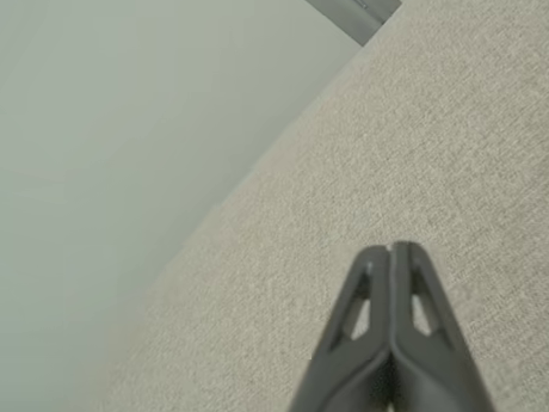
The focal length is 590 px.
Question: Tell me the distance from the viewpoint to pixel (519, 349). Reply in plain English.
Answer: Approximately 6.8 inches.

Question: Estimate the true distance between pixel (61, 81) and pixel (203, 17). Reply in plain English.
Answer: About 7.8 inches, straight-line.

Question: Looking from the camera, how much further away is pixel (14, 227) than pixel (451, 7)? Reply in plain English.
Answer: Pixel (14, 227) sits 23.3 inches further back.

Question: How far is pixel (190, 188) away from pixel (451, 7)? Reply in plain English.
Answer: Close to 23.6 inches.

Question: Give the depth of pixel (190, 188) relative to the camera. Reply in plain English.
Answer: Estimated at 34.4 inches.

Question: Roughly how far is pixel (519, 349) from pixel (14, 227) in the actual scene? Reply in plain English.
Answer: Straight line: 34.0 inches.

Question: Distance of pixel (127, 60) from the lens? Reply in plain English.
Answer: Depth: 30.1 inches.

Question: Camera-to-pixel (61, 81) range? Reply in plain English.
Answer: Approximately 30.7 inches.

